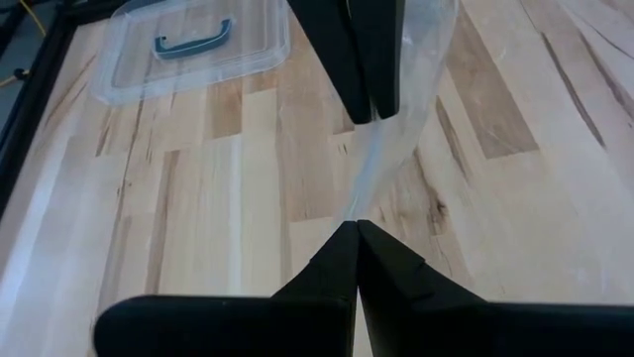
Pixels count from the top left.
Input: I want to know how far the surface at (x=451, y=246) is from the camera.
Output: Estimated at 24.4 cm.
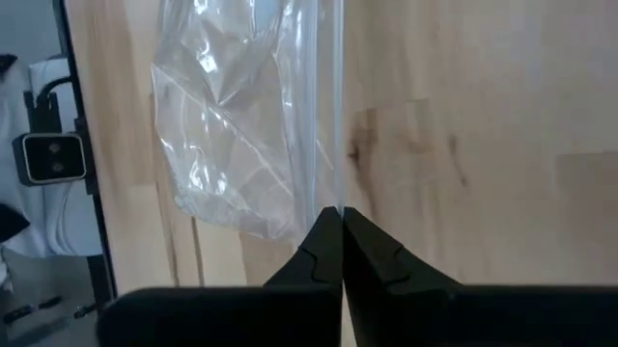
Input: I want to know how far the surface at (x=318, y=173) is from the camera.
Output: Estimated at 16.0 cm.
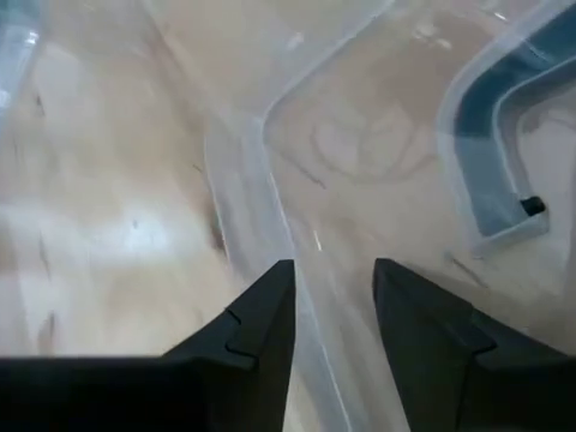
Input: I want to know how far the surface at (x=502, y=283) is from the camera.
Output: Estimated at 9.3 cm.
